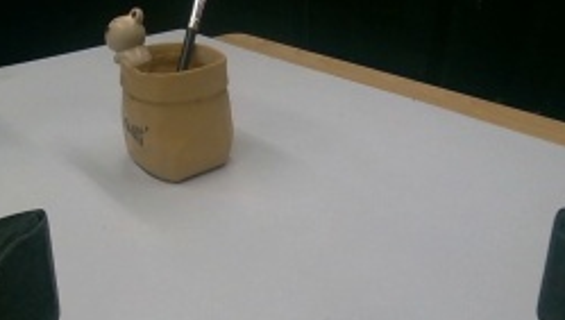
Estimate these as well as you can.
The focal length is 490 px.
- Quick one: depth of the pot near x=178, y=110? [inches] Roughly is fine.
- 12 in, roughly.
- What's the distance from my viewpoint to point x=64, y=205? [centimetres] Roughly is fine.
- 31 cm.
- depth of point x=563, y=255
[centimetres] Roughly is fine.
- Roughly 8 cm.
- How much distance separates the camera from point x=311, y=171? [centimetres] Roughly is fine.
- Point x=311, y=171 sits about 36 cm away.
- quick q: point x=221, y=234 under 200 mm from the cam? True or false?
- false
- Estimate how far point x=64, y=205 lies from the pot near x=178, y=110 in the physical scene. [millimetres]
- It's about 98 mm.
